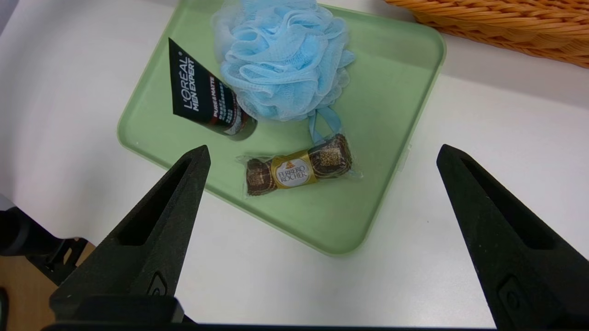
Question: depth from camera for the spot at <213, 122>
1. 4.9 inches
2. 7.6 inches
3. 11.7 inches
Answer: 3. 11.7 inches

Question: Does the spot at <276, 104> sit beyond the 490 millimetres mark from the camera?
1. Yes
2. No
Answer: 2. No

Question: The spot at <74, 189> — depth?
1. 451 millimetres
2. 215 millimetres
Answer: 1. 451 millimetres

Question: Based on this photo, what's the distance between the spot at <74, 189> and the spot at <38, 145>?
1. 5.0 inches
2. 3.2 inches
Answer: 1. 5.0 inches

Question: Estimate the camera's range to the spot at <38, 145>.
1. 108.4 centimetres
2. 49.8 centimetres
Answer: 2. 49.8 centimetres

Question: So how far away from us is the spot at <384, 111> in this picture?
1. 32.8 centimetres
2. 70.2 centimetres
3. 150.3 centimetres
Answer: 1. 32.8 centimetres

